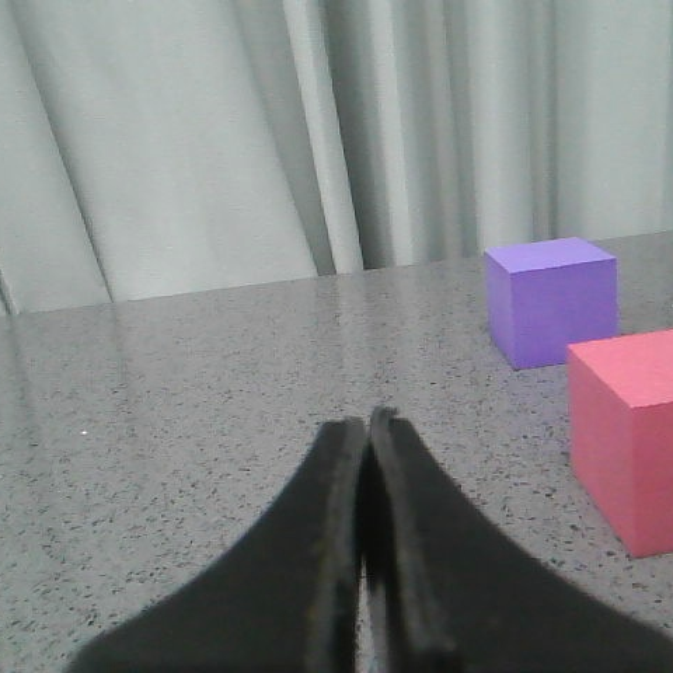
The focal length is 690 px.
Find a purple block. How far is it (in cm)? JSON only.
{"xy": [551, 288], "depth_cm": 38.5}
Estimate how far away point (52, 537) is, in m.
0.298
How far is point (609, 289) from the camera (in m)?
0.388
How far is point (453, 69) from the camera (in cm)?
64.4
